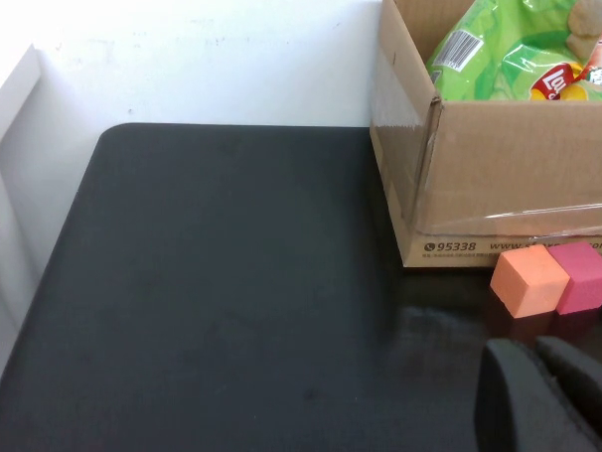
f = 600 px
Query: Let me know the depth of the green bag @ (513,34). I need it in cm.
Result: Estimated at 44.4cm.
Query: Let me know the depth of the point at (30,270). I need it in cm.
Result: Estimated at 67.5cm.
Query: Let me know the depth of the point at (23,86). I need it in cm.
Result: Estimated at 55.3cm.
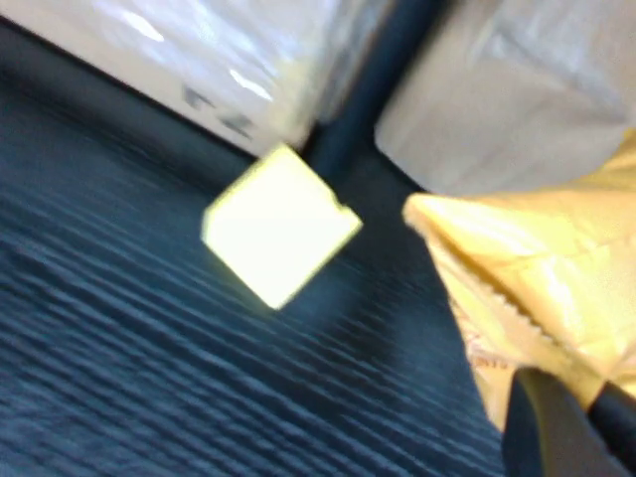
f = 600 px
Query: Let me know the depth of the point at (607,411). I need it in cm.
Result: Estimated at 9.9cm.
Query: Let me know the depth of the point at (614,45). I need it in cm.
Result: Estimated at 14.6cm.
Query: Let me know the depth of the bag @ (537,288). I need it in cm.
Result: Estimated at 10.7cm.
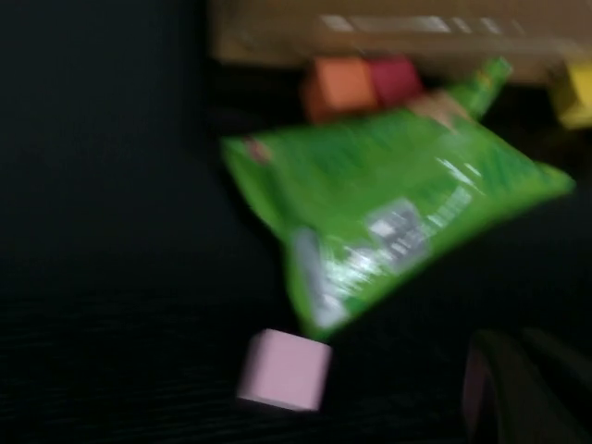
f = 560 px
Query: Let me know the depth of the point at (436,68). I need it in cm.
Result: Estimated at 42.5cm.
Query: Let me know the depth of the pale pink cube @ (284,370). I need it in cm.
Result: Estimated at 31.5cm.
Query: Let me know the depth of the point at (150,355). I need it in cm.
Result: Estimated at 31.9cm.
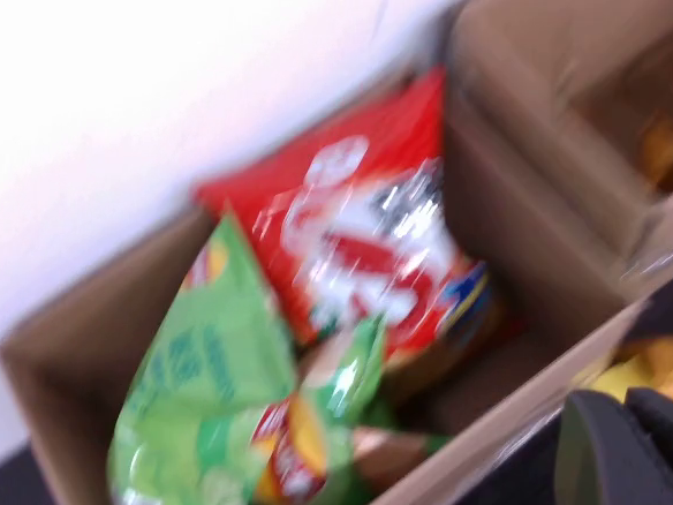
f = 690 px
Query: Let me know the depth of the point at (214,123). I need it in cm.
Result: Estimated at 40.6cm.
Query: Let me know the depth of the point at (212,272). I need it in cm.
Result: Estimated at 37.5cm.
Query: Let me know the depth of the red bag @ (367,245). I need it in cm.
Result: Estimated at 41.8cm.
